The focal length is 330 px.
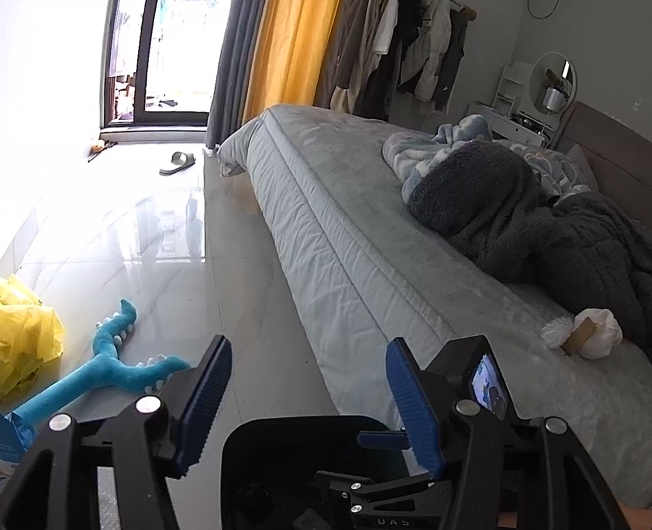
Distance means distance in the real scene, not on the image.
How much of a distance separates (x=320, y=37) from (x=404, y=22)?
19.57 inches

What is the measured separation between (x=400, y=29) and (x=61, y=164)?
6.171 ft

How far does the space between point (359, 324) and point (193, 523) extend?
1.545ft

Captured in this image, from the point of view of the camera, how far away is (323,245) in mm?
563

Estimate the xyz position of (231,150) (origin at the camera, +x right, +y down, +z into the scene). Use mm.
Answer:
(-364, -445, 1165)

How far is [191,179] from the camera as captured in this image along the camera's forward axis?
1.412 m

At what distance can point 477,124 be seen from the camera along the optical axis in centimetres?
73.0

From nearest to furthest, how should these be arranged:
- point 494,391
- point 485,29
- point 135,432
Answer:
point 135,432, point 494,391, point 485,29

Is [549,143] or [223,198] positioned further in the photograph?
[549,143]

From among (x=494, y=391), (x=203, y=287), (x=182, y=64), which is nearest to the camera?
(x=494, y=391)

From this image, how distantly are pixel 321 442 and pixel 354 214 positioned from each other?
0.354m

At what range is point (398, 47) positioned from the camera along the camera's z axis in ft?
4.968

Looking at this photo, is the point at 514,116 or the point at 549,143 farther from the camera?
the point at 514,116

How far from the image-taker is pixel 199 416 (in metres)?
0.085

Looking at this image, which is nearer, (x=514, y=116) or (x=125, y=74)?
(x=125, y=74)

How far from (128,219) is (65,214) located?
0.304 meters

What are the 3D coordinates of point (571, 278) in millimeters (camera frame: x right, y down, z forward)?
(383, 23, 398)

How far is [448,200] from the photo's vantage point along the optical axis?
0.447 m

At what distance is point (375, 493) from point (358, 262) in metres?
0.336

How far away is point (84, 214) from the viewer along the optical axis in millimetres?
1002

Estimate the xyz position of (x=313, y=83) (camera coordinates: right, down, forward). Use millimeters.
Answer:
(-66, -1082, 1726)

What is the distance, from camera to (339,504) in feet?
1.615

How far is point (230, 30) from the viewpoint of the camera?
1.336 metres
